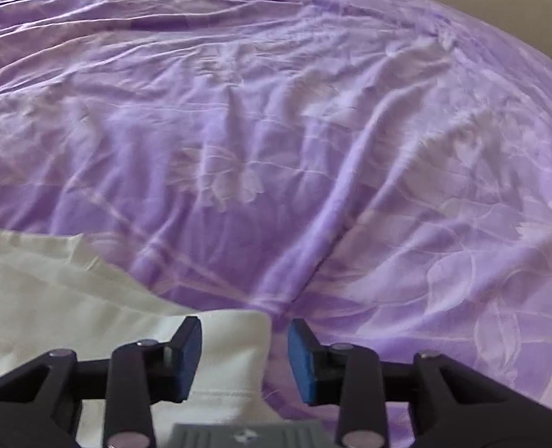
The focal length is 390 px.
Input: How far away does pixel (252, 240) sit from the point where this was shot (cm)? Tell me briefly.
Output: Its depth is about 30.5 cm.
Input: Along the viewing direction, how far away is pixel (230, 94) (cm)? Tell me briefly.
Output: I'd estimate 42.1 cm.
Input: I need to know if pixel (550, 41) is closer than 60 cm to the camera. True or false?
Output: False.
